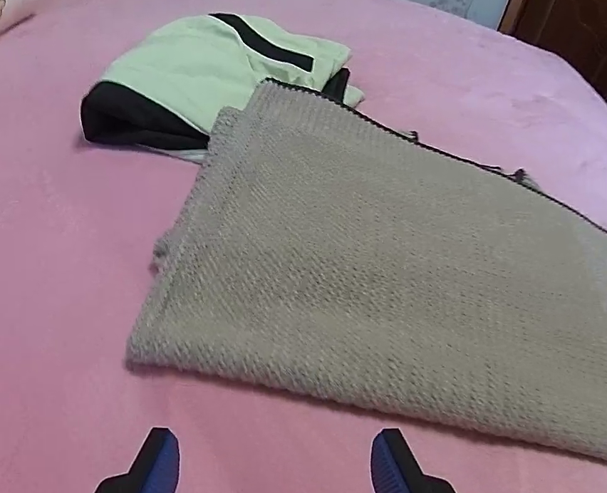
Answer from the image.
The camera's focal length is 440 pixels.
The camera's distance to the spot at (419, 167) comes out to 0.436 m.
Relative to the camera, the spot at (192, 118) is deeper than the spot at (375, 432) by 0.154 m.
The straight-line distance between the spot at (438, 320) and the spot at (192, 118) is 0.281 m.
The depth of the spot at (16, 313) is 0.250 m.
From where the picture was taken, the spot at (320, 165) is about 0.396 m away.
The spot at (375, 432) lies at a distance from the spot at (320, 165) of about 0.242 m.
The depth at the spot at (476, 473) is 0.232 m.
